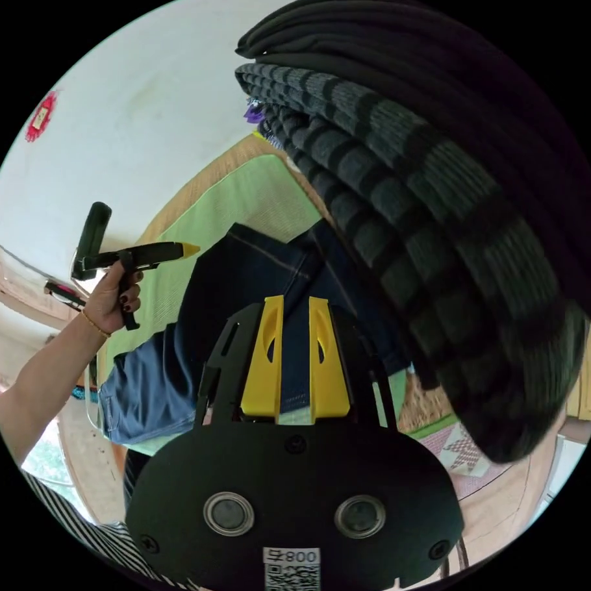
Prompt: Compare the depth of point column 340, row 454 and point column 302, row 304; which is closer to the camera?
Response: Point column 340, row 454

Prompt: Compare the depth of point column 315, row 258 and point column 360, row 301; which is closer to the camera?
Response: Point column 360, row 301

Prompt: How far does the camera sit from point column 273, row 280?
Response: 309 millimetres

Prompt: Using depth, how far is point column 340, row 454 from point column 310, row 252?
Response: 283 millimetres

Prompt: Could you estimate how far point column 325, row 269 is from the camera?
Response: 285 millimetres

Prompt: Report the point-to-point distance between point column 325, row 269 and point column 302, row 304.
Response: 66 millimetres

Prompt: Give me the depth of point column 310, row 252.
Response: 297 millimetres

